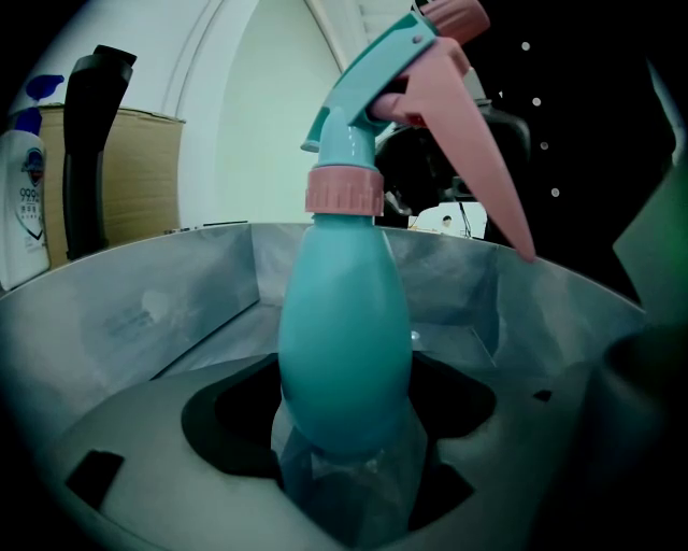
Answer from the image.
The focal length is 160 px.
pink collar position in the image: (344, 193)
